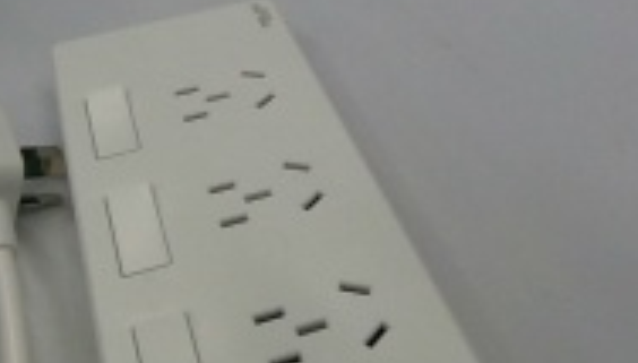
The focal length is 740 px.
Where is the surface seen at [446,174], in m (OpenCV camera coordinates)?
(0.041, -0.003, 0.251)

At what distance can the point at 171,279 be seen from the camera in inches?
7.64

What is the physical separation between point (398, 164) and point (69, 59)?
0.394 ft

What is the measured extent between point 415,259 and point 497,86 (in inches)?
4.13

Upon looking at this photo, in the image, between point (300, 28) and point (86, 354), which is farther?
point (300, 28)

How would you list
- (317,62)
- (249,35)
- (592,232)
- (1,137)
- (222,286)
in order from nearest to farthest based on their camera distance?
(222,286), (1,137), (592,232), (249,35), (317,62)

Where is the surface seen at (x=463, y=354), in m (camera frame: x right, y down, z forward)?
(0.033, 0.040, 0.183)

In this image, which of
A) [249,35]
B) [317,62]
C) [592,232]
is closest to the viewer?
[592,232]

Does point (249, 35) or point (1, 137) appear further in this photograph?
point (249, 35)

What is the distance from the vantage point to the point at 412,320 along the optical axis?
0.619 feet

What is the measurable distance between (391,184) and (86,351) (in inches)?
4.24

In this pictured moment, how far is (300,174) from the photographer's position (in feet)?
0.714

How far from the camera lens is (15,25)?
0.301 metres

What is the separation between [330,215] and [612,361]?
0.272ft

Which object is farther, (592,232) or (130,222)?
(592,232)

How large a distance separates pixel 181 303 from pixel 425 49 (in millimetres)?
154

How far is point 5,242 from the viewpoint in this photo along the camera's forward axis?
0.203 metres

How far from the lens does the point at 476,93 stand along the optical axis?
27.7 cm

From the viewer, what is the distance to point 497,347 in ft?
0.693

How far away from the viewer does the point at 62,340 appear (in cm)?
20.8

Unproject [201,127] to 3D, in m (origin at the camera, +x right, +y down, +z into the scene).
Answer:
(-0.037, -0.017, 0.230)

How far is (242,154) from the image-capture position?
0.222m

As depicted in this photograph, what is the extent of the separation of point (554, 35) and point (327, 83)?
9.5 centimetres
